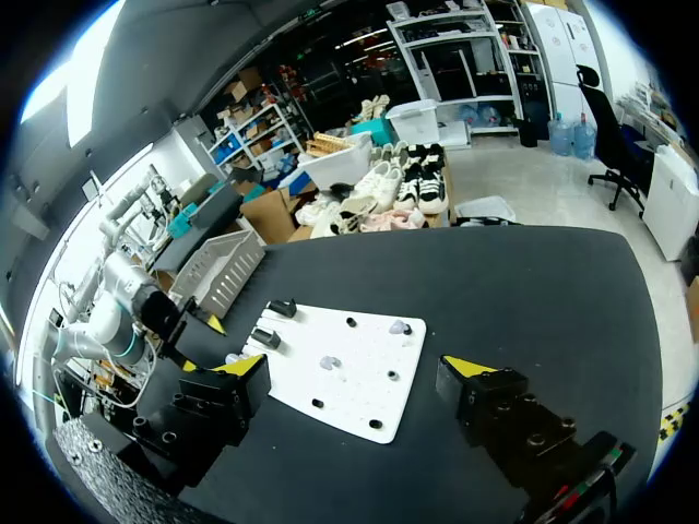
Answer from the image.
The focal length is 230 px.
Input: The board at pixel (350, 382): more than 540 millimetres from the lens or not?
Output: no
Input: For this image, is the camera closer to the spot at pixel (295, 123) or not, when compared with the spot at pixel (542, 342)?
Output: no
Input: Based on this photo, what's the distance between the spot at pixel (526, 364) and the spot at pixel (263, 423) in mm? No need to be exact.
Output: 354
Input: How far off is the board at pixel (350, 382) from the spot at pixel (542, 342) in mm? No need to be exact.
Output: 239
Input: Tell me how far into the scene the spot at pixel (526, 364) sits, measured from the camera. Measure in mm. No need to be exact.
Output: 188
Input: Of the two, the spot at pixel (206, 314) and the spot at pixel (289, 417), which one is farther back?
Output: spot at pixel (206, 314)
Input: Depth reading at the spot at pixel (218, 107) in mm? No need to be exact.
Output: 3128
